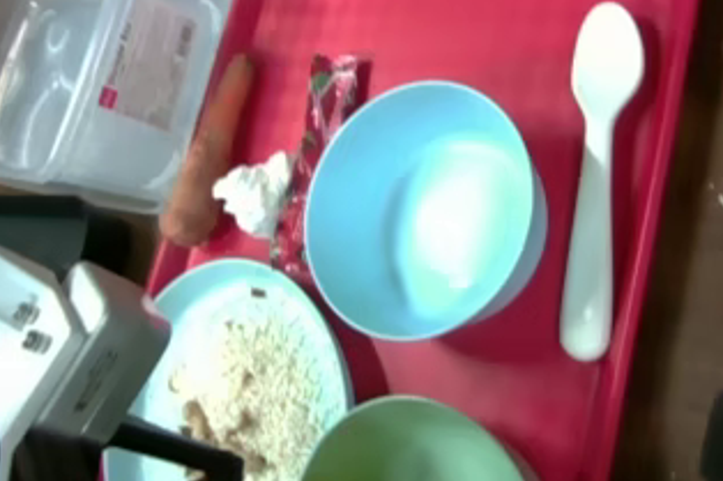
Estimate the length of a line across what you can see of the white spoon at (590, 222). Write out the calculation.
Actual size ≈ 15.7 cm
Endpoints: (576, 357), (615, 2)
Apparent size = √((615 − 576)² + (357 − 2)²) = 357 px
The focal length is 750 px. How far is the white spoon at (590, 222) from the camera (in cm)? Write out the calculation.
Depth = focal length × actual size / apparent size = 750 × 15.7 / 357 = 33.0 cm
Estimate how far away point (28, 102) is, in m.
0.669
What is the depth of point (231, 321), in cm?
43.3
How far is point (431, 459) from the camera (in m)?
0.318
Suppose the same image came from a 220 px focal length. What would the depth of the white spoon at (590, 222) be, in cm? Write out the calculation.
Depth = focal length × actual size / apparent size = 220 × 15.7 / 357 = 9.7 cm
